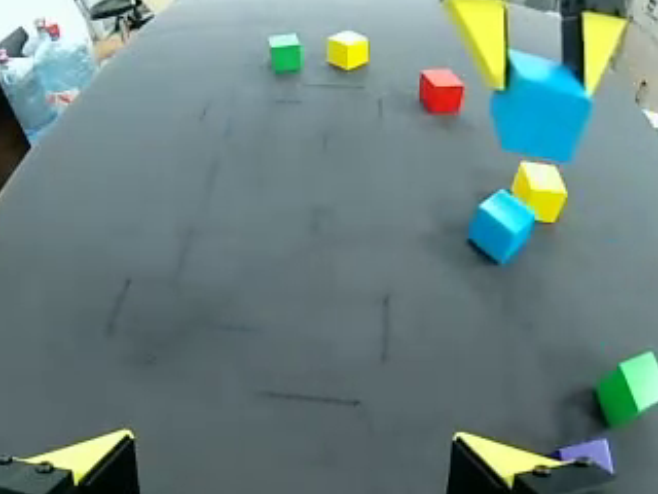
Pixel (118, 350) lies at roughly 0.227 m from the camera.
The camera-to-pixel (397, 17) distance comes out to 0.540 m.
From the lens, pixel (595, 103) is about 0.419 m away.
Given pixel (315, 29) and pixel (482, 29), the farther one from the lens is pixel (315, 29).
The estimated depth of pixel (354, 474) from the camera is 0.188 m.
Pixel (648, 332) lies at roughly 0.235 m from the camera.
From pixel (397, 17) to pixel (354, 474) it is 0.561 m.
